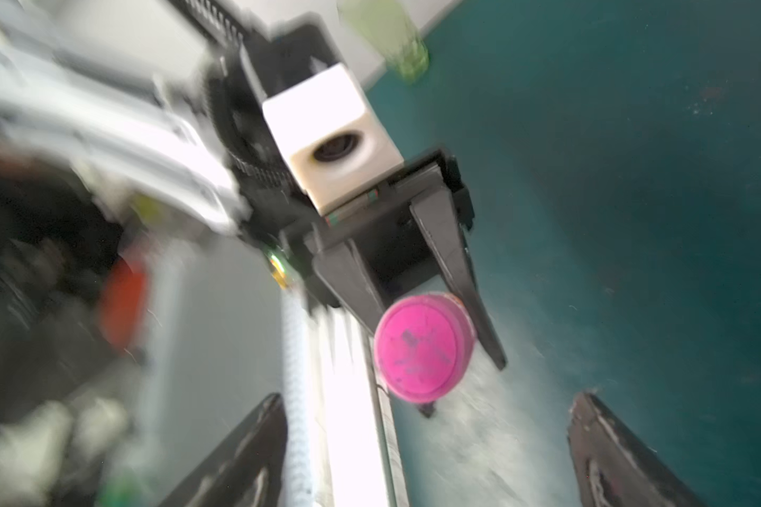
The gap between the jaw tips and the pink lid is about 3 centimetres.
